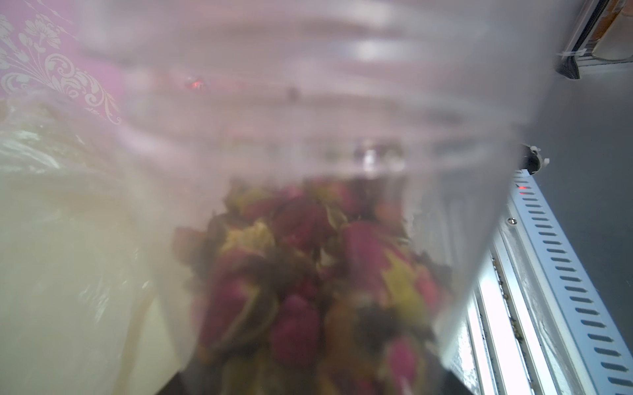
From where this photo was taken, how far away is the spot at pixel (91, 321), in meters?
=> 0.105
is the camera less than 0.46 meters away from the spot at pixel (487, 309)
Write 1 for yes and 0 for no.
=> 1
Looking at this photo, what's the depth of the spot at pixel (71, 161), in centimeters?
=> 10.0
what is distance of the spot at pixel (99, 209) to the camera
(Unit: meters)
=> 0.108
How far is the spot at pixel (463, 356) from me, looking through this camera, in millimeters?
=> 228
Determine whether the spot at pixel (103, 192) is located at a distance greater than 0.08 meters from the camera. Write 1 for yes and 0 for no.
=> 1
